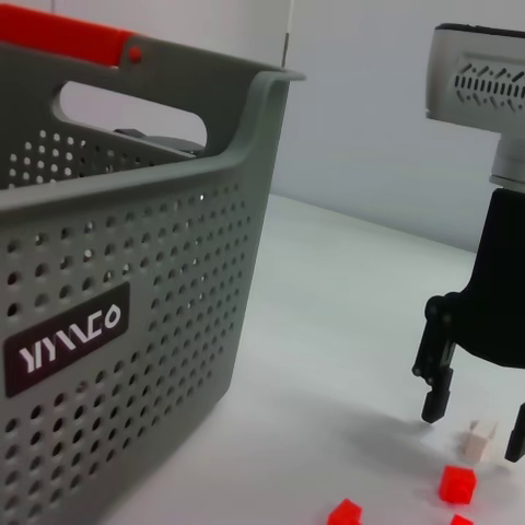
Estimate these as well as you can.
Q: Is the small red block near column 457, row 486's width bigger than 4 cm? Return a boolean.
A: false
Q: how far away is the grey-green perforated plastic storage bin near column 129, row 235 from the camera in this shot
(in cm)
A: It's 24.0 cm away.
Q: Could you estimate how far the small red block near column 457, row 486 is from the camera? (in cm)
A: 35.0 cm, roughly.
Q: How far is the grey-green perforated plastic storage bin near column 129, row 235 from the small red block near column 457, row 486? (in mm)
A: Roughly 215 mm in a straight line.
